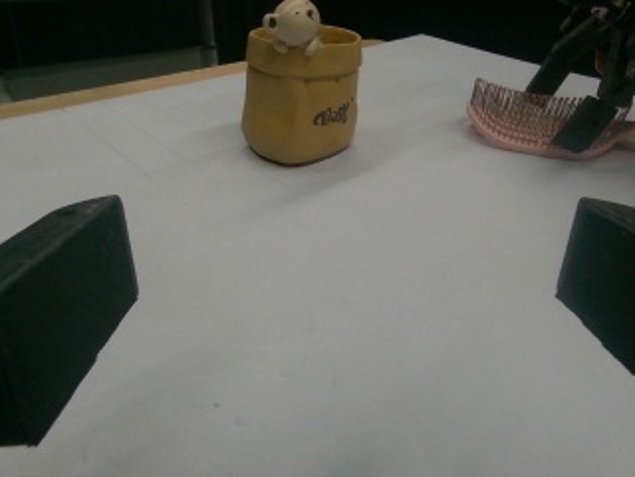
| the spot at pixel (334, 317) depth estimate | 7.5 in. |
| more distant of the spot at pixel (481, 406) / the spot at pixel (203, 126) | The spot at pixel (203, 126). |
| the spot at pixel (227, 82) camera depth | 17.5 in. |
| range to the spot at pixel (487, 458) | 5.6 in. |
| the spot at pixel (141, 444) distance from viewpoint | 5.6 in. |
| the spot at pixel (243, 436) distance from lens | 5.7 in. |
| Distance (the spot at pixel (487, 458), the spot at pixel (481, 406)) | 0.8 in. |
